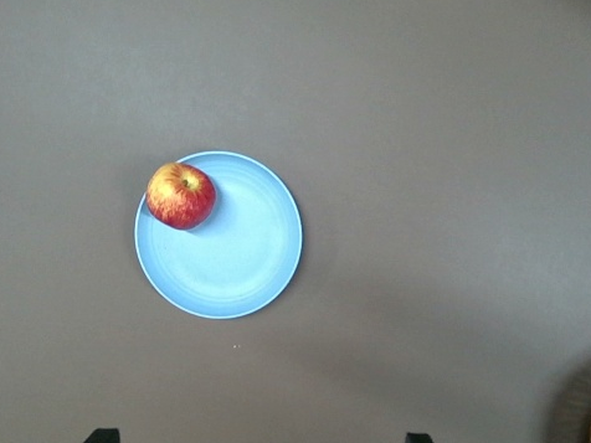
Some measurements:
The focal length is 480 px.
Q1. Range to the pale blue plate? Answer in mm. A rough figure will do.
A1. 600 millimetres

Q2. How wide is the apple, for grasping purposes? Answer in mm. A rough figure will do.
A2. 75 millimetres

